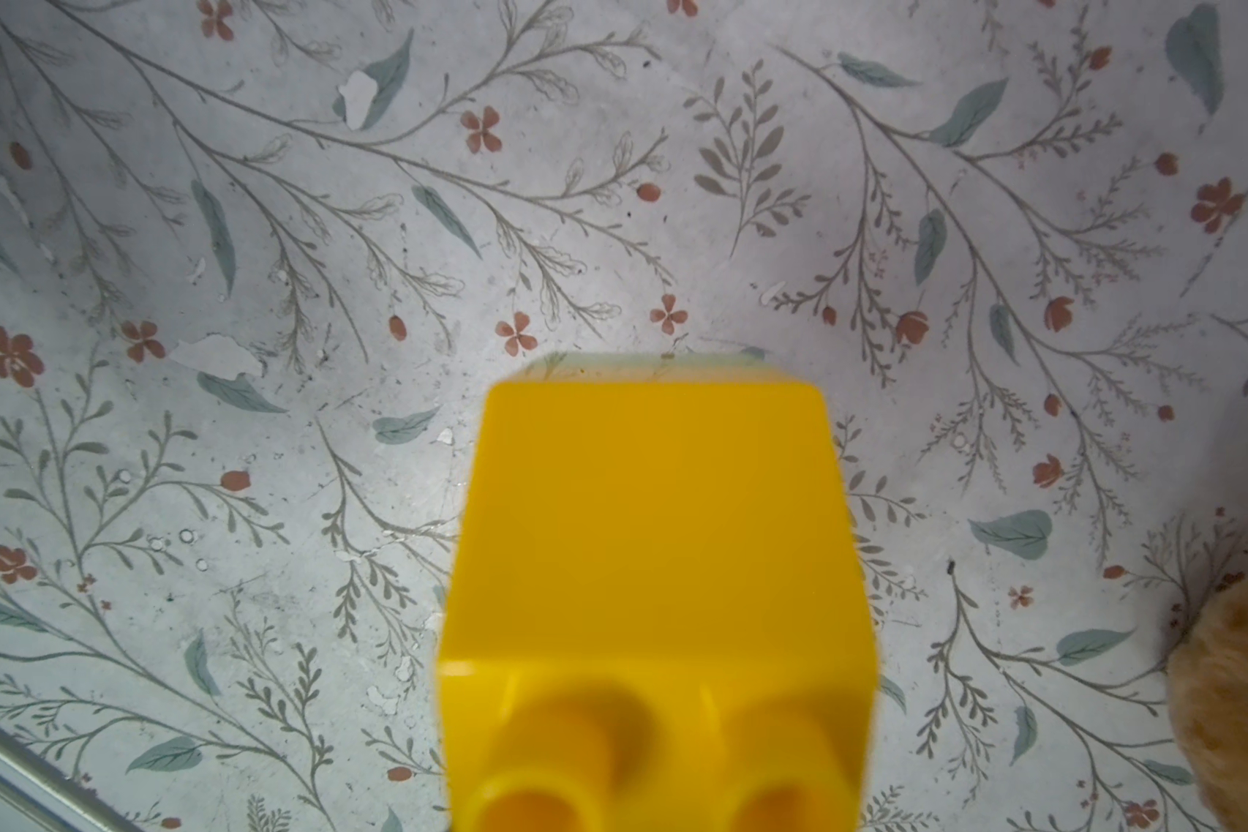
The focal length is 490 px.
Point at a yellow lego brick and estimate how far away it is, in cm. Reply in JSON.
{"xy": [728, 718], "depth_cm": 5.7}
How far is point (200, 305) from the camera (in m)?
0.173
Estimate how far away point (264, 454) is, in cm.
18.4
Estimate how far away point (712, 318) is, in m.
0.177
